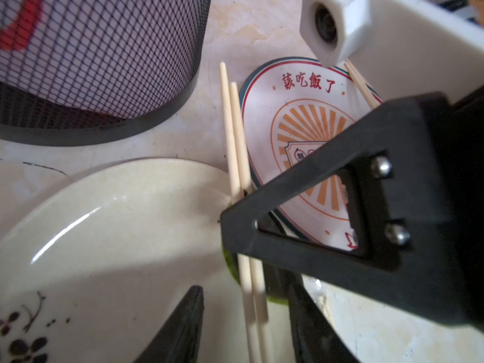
For the tool to point directly at the teal-rimmed plate seen at column 306, row 125, does it move up or down in the camera picture?

In the picture, up.

Left/right offset of the cream plate seen at column 102, row 227 with respect to the end effector?

About 7.9 centimeters left, I think.

How far do the fingertips need to slide left or right to match up with the teal-rimmed plate seen at column 306, row 125?

Maybe 6.1 centimeters right.

how far in front of the tool tip is the cream plate seen at column 102, row 227, along the approach

I'd say 2.7 centimeters.

